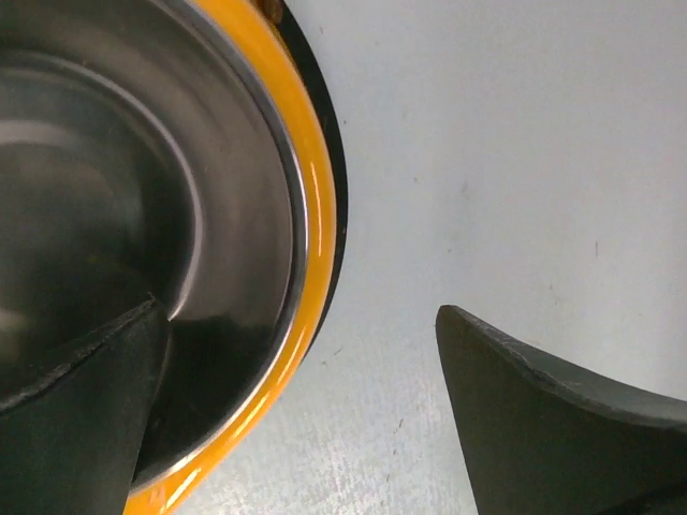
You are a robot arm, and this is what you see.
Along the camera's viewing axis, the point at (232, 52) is 106 millimeters out.
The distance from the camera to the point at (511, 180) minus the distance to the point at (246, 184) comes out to 94 millimeters.
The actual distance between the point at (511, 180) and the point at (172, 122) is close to 162 millimeters.
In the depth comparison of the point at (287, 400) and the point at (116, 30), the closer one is the point at (116, 30).
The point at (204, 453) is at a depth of 125 millimeters.
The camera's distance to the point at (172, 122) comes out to 136 millimeters.
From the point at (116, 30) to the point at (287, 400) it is 149 millimeters.
